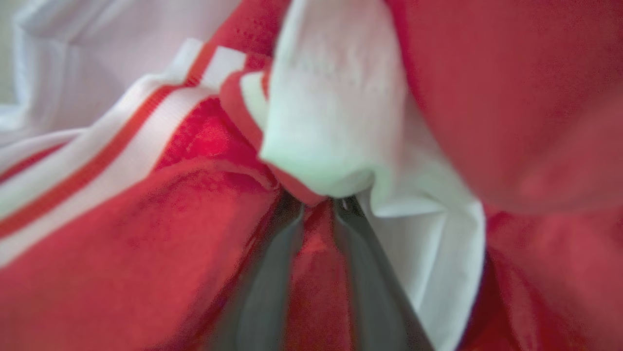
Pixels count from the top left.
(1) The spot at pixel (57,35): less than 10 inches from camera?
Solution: Yep.
